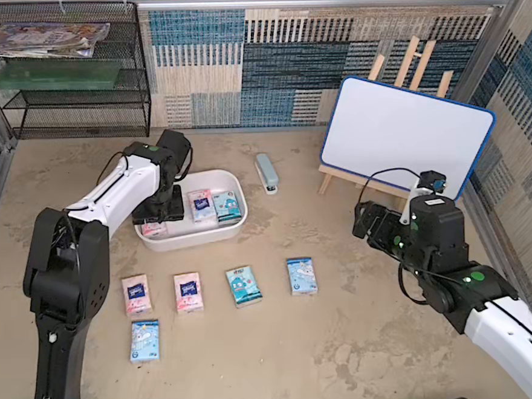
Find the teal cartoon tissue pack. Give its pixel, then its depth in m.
(242, 283), 0.925 m
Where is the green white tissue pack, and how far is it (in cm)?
(227, 204), 104.1 cm
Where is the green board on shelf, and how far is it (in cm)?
(15, 74), 100.2 cm
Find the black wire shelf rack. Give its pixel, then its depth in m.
(28, 113), 1.157 m
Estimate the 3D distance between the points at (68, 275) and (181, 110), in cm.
71.3
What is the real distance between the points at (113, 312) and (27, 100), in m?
0.59
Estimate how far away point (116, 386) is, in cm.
83.2
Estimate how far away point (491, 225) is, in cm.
108.6
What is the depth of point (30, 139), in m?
1.24
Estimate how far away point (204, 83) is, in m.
1.16
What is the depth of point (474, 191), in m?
1.15
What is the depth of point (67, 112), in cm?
121.1
